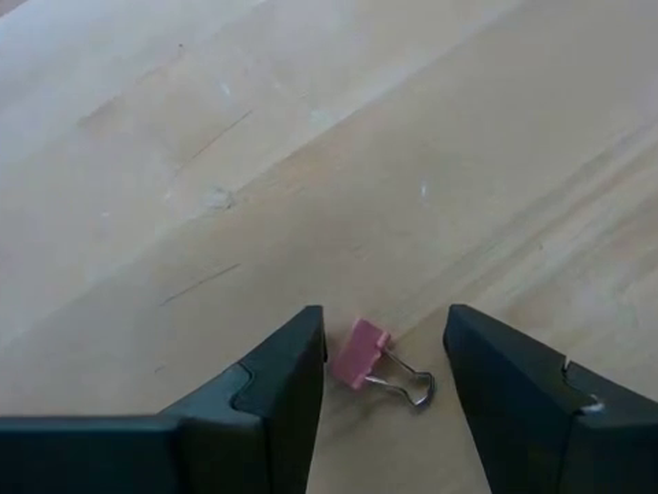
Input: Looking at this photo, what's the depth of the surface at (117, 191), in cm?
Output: The camera is 11.2 centimetres from the surface at (117, 191).
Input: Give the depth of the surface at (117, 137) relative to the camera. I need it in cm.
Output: Its depth is about 11.4 centimetres.
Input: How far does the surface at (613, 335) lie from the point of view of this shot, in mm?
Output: Depth: 92 millimetres.
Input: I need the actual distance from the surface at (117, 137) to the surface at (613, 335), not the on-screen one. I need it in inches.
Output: It comes to 4.9 inches.
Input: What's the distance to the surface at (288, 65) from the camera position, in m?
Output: Approximately 0.110 metres.
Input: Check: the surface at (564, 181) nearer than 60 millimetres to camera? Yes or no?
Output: No.
